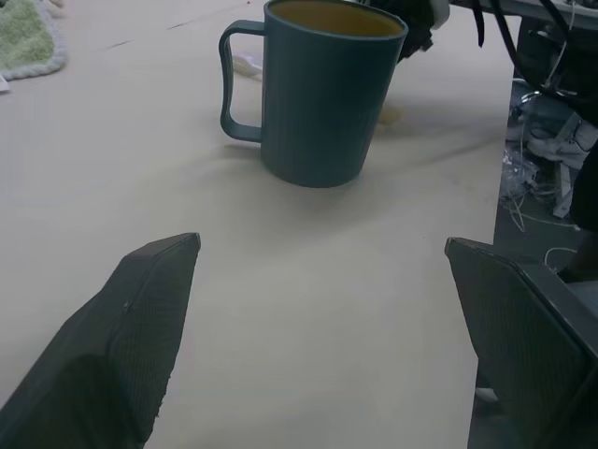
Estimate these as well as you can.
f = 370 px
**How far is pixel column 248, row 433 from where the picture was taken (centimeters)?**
12.1

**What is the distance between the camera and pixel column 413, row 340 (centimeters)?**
16.1

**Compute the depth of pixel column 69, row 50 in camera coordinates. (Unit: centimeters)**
34.5

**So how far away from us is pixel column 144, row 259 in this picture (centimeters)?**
7.4

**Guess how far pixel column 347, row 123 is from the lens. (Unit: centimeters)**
20.9

